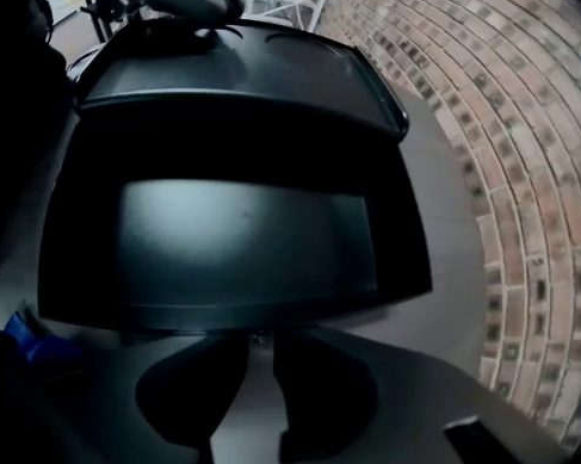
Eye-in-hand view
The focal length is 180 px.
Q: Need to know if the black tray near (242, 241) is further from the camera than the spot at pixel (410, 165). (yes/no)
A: No
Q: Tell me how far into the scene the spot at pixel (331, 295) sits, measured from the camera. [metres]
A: About 0.158 metres.
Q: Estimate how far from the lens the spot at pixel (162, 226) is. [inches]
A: I'd estimate 4.9 inches.
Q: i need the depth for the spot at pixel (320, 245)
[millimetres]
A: It's 165 millimetres away.
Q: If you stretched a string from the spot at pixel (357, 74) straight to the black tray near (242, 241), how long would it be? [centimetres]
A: About 18.7 centimetres.
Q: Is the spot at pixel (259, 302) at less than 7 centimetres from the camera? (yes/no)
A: No
